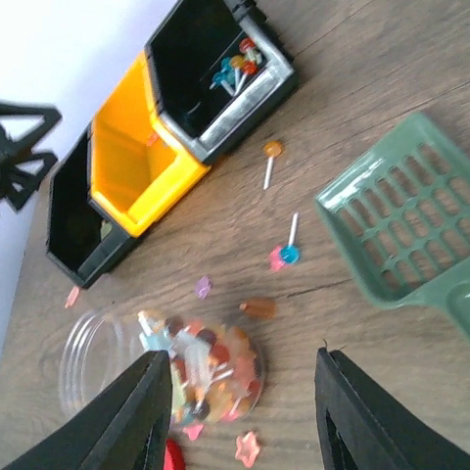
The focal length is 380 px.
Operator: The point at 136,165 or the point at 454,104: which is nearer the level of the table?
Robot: The point at 454,104.
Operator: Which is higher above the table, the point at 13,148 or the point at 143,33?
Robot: The point at 13,148.
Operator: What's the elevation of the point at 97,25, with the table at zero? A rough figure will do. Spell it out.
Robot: Ten centimetres.
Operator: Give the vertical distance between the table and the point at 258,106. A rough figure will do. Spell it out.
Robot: Three centimetres.
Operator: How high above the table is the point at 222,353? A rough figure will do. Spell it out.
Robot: Five centimetres.
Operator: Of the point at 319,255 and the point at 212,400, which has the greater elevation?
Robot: The point at 212,400.
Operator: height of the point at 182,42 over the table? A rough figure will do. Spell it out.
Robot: Five centimetres.
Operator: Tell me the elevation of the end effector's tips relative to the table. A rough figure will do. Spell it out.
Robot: Sixteen centimetres.
